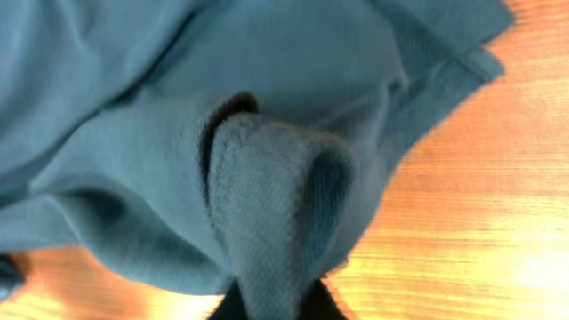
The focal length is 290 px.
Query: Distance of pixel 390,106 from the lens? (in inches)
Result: Pixel 390,106 sits about 7.2 in away.
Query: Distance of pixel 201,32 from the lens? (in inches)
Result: Pixel 201,32 sits about 8.5 in away.
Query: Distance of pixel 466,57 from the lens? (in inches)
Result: Pixel 466,57 sits about 6.6 in away.
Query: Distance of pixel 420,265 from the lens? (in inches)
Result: Pixel 420,265 sits about 8.1 in away.
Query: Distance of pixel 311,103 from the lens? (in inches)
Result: Pixel 311,103 sits about 7.8 in away.
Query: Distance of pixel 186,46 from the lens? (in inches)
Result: Pixel 186,46 sits about 8.8 in away.
